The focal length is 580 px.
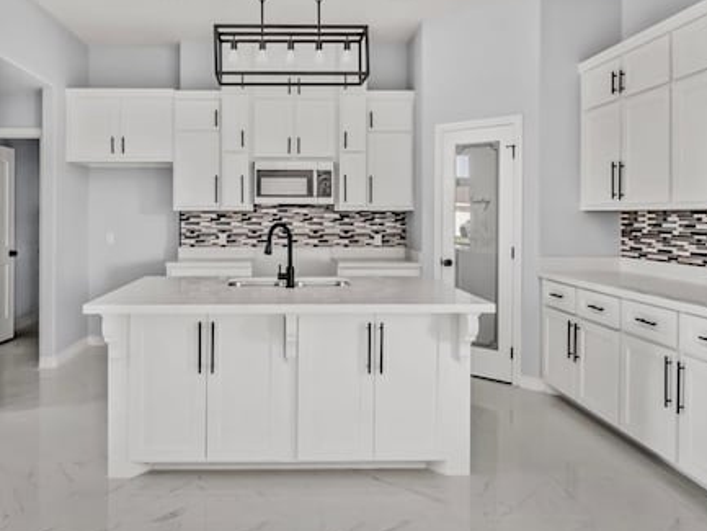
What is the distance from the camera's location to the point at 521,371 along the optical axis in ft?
15.2

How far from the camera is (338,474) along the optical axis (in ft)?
9.65

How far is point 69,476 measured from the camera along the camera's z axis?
2.77 metres

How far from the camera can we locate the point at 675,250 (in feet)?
13.1

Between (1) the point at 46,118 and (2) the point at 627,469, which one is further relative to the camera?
(1) the point at 46,118

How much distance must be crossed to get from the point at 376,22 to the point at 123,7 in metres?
2.14

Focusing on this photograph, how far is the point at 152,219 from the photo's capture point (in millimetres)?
5589

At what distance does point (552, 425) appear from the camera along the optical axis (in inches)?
150

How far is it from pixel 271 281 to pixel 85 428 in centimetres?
144

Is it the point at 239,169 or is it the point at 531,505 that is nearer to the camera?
the point at 531,505

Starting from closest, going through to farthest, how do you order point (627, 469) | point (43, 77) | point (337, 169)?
1. point (627, 469)
2. point (43, 77)
3. point (337, 169)

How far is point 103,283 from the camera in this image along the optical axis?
558cm

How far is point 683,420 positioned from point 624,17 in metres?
3.01

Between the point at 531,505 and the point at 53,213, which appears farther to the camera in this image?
the point at 53,213

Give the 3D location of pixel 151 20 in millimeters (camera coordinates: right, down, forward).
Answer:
(-1748, -2118, 4781)

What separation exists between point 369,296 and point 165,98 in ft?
10.8

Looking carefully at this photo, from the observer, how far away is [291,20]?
4871 millimetres

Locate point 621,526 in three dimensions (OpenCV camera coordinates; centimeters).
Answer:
(108, 106, 260)

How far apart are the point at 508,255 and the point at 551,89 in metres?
1.29

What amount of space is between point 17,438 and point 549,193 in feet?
12.9

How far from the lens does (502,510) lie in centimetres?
266

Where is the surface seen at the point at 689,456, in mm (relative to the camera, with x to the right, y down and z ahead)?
(1512, 861, 2900)

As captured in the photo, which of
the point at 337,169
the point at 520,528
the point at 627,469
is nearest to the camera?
the point at 520,528
